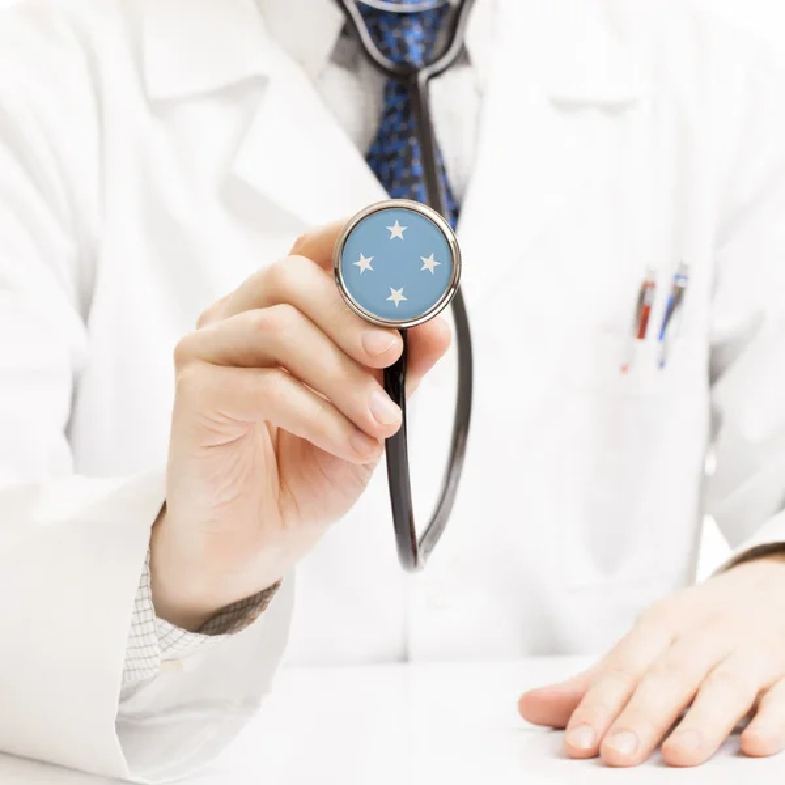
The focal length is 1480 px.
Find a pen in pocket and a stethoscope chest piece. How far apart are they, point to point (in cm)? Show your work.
Pen in pocket: pixel (641, 314), depth ≈ 87.8 cm
Stethoscope chest piece: pixel (397, 263), depth ≈ 57.1 cm
Gap in the image plane ≈ 14.7 cm
Depth gap = 87.8 − 57.1 = 30.7 cm
Total distance = √(gap in the image plane² + depth gap²) = √(14.7² + 30.7²) = 34.0 cm
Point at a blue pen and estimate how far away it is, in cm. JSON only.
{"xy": [673, 312], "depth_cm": 87.8}
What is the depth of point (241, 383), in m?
0.599
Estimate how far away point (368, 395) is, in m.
0.583
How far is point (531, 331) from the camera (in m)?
0.876
